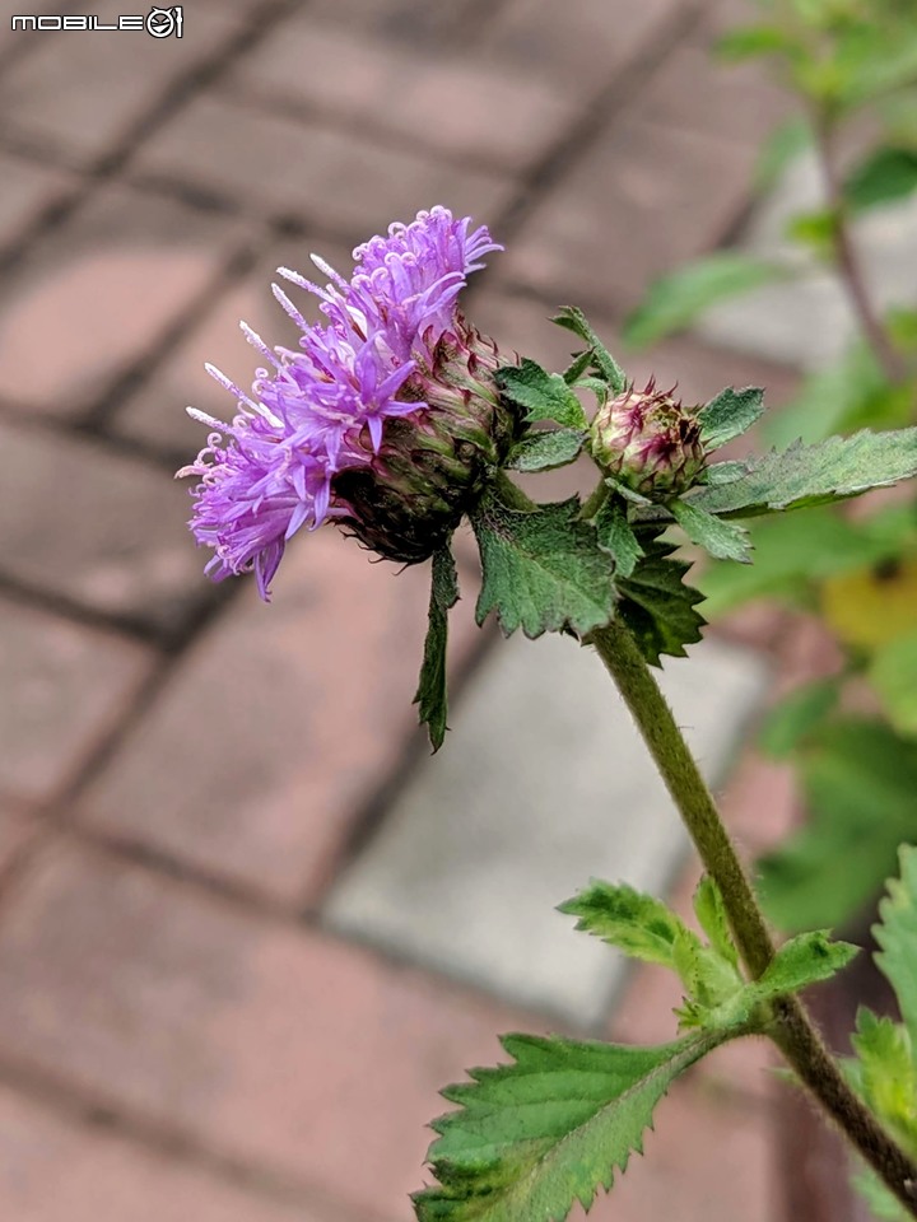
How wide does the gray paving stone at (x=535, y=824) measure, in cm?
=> 10.7 cm
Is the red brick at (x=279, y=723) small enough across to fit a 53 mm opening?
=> No
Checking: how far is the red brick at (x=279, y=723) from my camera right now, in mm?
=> 938 mm
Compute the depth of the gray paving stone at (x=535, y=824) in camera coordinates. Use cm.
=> 89.4 cm
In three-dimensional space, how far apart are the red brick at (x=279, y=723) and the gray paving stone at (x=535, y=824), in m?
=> 0.114 m
